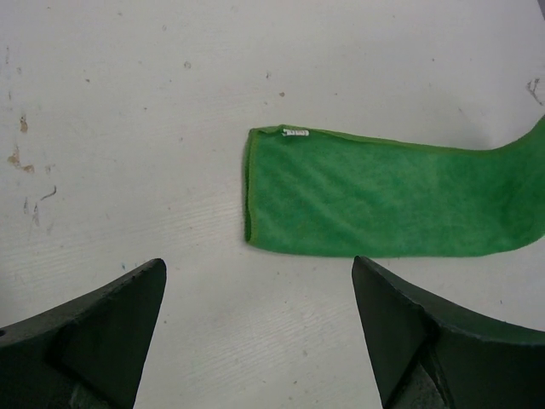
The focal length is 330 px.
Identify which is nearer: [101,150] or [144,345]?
[144,345]

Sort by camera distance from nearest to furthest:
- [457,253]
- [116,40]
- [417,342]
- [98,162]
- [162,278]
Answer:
[417,342] < [162,278] < [98,162] < [116,40] < [457,253]

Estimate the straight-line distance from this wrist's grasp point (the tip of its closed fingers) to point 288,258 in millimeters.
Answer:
209

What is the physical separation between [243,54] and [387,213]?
0.250 meters

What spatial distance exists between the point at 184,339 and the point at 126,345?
0.726ft

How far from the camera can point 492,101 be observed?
500 mm

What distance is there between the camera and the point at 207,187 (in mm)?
338

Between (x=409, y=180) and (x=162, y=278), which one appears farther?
(x=409, y=180)

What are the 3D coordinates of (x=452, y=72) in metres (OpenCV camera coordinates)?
(0.256, -0.197, 0.481)

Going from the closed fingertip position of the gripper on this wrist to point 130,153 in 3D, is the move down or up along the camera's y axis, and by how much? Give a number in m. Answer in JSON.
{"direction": "up", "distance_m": 0.076}

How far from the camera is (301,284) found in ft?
1.164

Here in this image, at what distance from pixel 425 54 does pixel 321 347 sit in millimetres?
418

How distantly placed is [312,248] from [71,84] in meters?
0.287

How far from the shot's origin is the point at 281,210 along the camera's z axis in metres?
0.355

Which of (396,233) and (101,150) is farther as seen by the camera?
(396,233)

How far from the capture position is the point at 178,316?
0.310m

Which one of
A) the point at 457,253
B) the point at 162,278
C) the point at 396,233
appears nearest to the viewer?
the point at 162,278

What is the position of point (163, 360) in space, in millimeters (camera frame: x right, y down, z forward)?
(-105, 139, 300)

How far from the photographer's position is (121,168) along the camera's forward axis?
31.4 centimetres

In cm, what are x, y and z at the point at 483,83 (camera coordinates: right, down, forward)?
(31.2, -18.9, 49.9)

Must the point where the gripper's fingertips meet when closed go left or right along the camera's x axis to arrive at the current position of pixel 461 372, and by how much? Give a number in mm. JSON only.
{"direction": "right", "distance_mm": 44}

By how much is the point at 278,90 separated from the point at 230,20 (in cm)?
9.7

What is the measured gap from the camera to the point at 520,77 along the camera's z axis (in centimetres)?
53.1

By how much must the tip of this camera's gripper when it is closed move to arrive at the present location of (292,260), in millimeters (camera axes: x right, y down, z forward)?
(24, 32, 207)

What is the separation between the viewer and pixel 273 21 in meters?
0.395

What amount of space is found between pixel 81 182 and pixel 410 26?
1.532ft

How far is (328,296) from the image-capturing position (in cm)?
36.3
